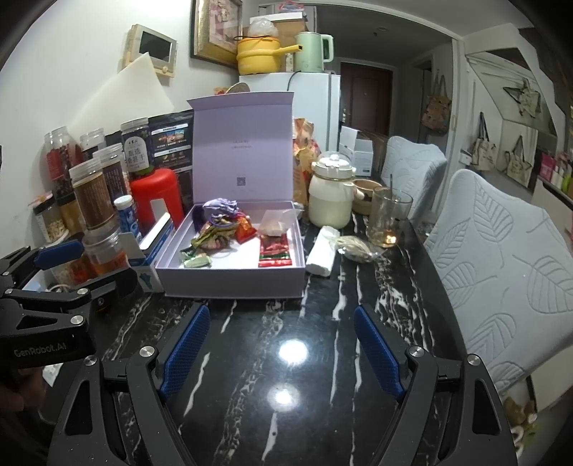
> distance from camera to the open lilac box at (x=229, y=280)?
299 millimeters or so.
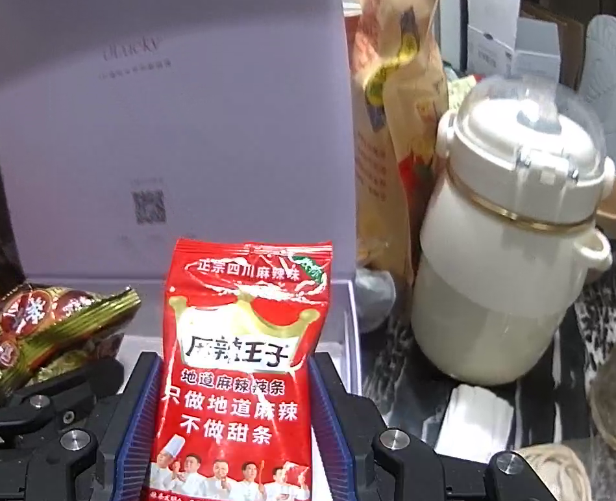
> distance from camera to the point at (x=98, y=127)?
193 millimeters or so.
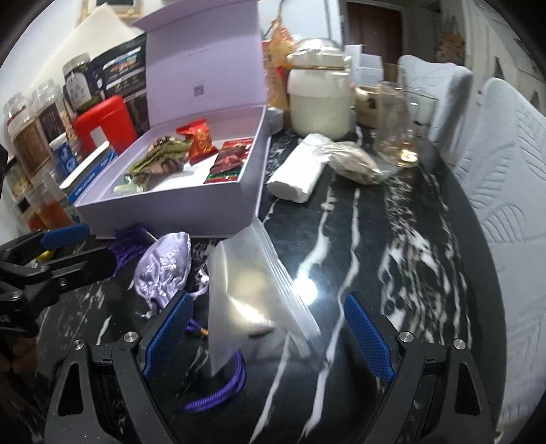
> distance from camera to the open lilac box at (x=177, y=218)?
175 millimeters or so.
